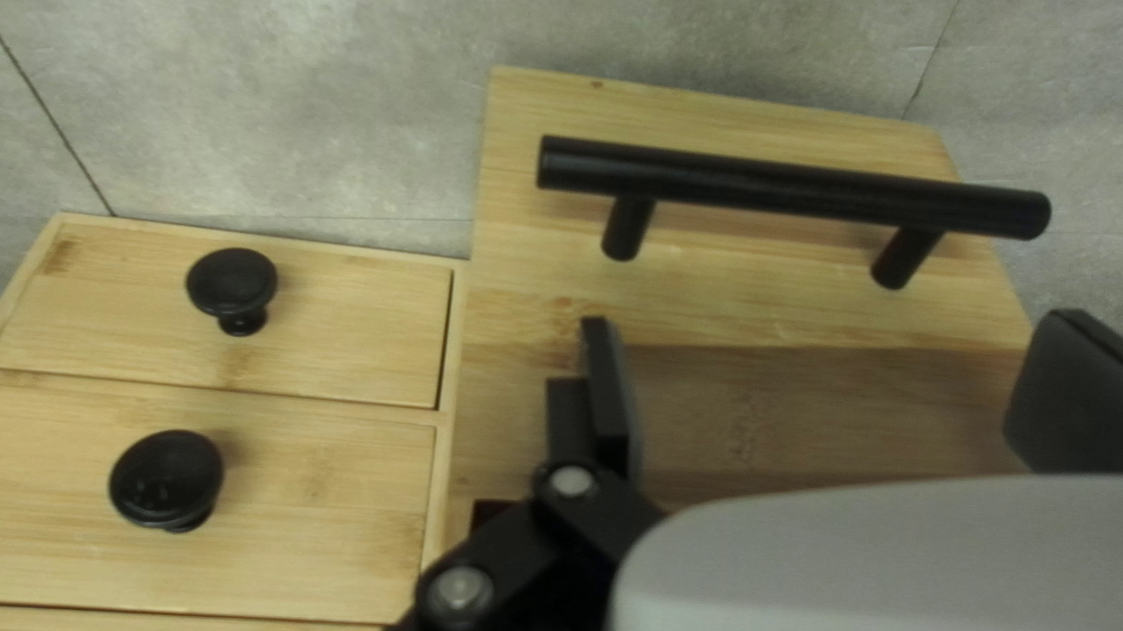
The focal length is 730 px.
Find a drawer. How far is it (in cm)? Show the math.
Position in the image: (104, 320)
Edge pixels: (22, 290), (445, 331)
Size in the image = sqrt((445 - 22)^2 + (331 - 290)^2) = 425 px
True size ≈ 15.3 cm
Depth = focal length * true size / size in the image = 730 * 15.3 / 425 = 26.3 cm
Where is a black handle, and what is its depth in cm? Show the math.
Position in the image: (234, 272)
Edge pixels: (203, 257), (266, 312)
Size in the image = sqrt((266 - 203)^2 + (312 - 257)^2) = 84 px
True size ≈ 3.1 cm
Depth = focal length * true size / size in the image = 730 * 3.1 / 84 = 26.9 cm
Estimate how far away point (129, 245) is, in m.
0.286
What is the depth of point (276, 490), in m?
0.231
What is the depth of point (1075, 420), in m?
0.135
